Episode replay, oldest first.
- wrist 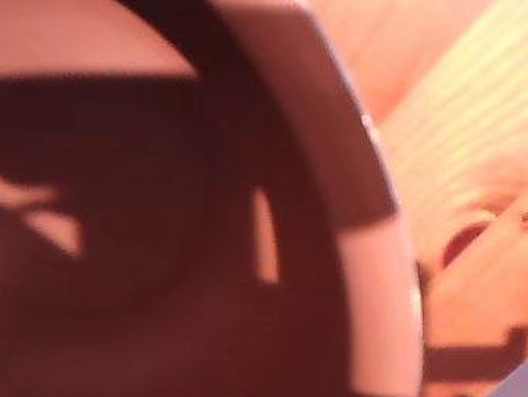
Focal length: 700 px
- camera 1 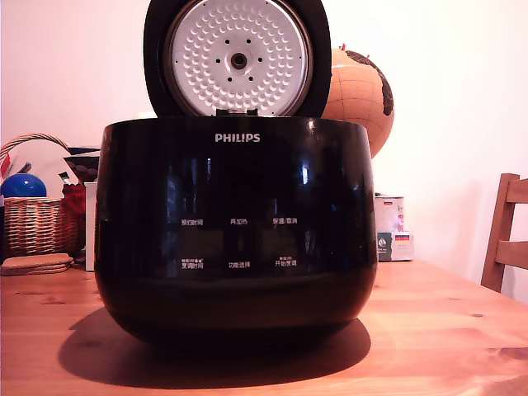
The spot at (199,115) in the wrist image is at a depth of 6.8 inches.
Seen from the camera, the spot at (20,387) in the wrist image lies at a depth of 7.6 inches.
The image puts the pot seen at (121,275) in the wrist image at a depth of 7.5 inches.
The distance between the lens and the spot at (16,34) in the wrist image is 6.7 inches.
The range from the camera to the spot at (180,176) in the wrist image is 7.0 inches.
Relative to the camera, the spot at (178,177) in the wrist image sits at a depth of 7.0 inches.
